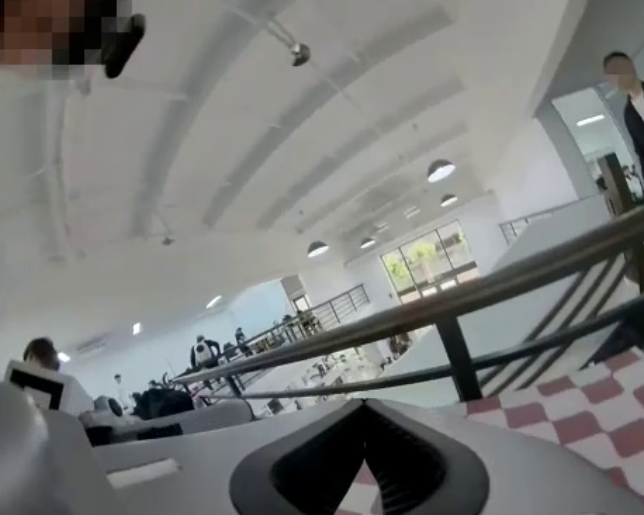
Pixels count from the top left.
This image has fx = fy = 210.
Find the distance between the surface at (x=378, y=156) and the camera. (in centimetres) Digits only.
=> 419
does the surface at (x=294, y=172) exceed 700 centimeters in distance from the camera
=> nope
How do the surface at (x=238, y=159) and the surface at (x=203, y=249) compare, which is closer to the camera?
=> surface at (x=238, y=159)
